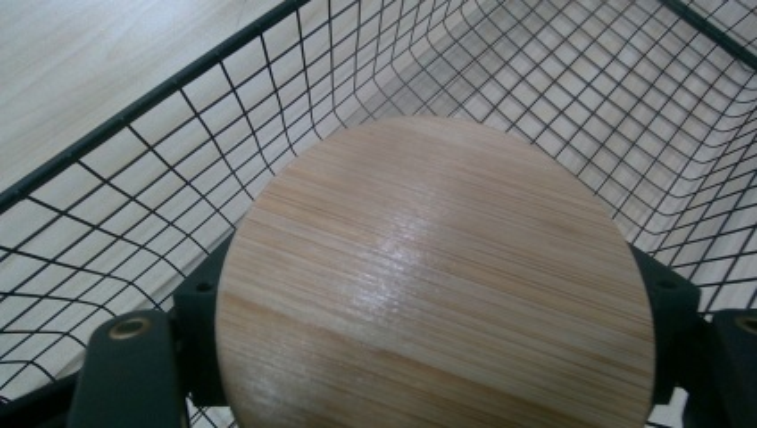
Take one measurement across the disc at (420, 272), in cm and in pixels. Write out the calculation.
True span ≈ 7.1 cm
Opposite edges: (224, 272), (638, 272)
Span in the image = 638 - 224 = 414 px
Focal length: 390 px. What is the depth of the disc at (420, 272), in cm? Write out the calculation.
Depth = focal length · true span / span in the image = 390 · 7.1 / 414 = 6.7 cm
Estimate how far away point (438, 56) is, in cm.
20.0
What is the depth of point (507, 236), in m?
0.07
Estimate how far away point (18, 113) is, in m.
0.17
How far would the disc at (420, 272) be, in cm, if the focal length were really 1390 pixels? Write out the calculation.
Depth = focal length · true span / span in the image = 1390 · 7.1 / 414 = 23.8 cm
